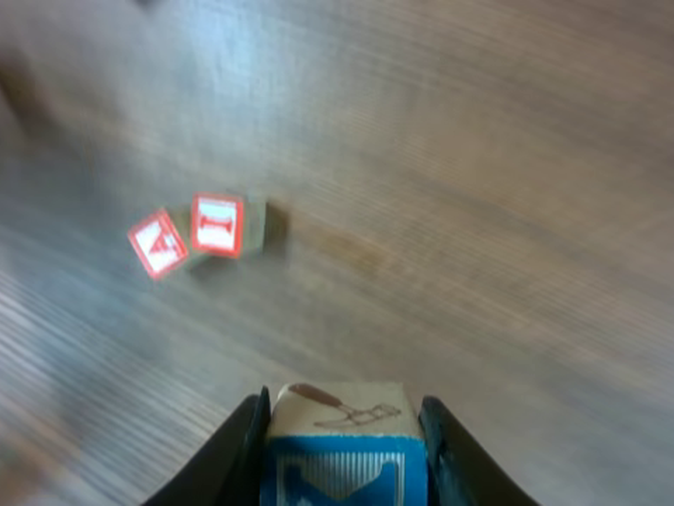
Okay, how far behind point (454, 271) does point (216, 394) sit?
5.1 cm
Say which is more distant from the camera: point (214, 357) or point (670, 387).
point (214, 357)
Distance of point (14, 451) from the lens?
35.4 cm
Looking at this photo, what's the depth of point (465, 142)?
23.5 cm
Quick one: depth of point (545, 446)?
24.7 cm
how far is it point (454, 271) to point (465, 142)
6.8 cm
